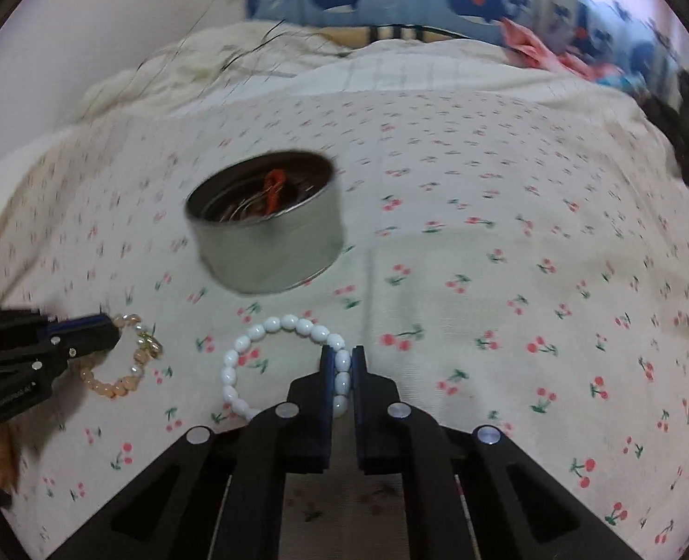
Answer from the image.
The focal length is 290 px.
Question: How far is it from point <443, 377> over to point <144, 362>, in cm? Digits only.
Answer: 16.2

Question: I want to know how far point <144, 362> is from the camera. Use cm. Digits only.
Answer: 13.3

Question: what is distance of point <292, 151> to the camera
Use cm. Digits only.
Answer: 18.9

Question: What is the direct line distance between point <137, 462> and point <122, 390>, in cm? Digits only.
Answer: 4.6

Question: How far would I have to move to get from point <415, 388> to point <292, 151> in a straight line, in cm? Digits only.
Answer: 17.2

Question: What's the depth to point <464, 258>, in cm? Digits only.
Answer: 15.3

